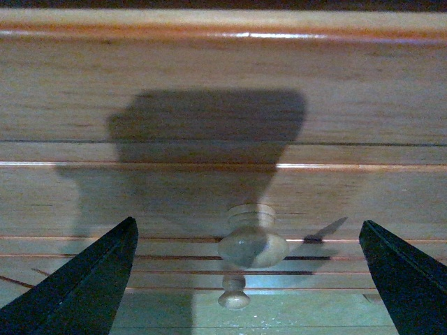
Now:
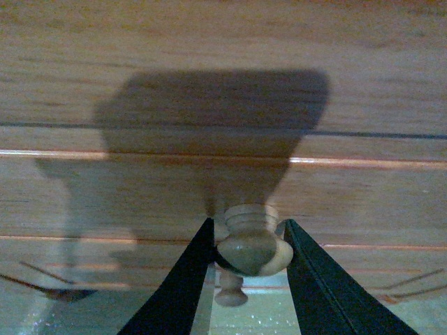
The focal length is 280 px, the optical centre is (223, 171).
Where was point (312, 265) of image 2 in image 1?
on the gripper
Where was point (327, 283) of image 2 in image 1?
on the gripper
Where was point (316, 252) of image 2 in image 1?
on the gripper
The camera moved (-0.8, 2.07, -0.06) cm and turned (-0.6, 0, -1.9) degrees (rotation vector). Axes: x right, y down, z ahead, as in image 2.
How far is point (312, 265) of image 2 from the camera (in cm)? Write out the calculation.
Match in image 1: it moves with the camera, so can't triangulate
Depth ≈ 7.5 cm
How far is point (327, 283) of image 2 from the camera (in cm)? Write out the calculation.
Match in image 1: it moves with the camera, so can't triangulate
Depth ≈ 6.8 cm
